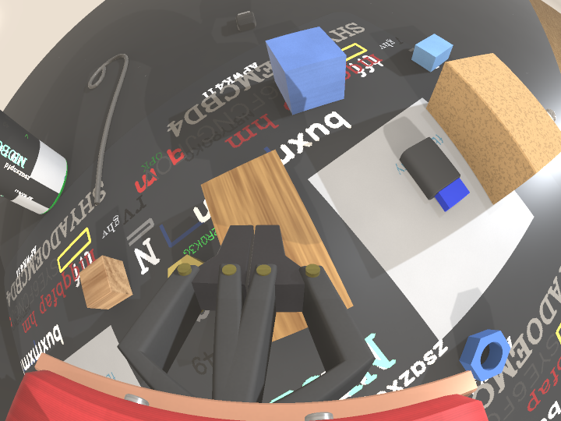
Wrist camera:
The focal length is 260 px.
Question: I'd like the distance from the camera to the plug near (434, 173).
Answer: Estimated at 129 millimeters.

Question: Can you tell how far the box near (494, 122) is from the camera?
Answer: It's 103 millimeters away.

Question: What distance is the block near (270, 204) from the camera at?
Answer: It's about 124 millimeters away.

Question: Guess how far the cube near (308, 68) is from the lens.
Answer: Around 138 millimeters.

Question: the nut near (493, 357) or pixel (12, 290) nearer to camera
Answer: The closer one is the nut near (493, 357).

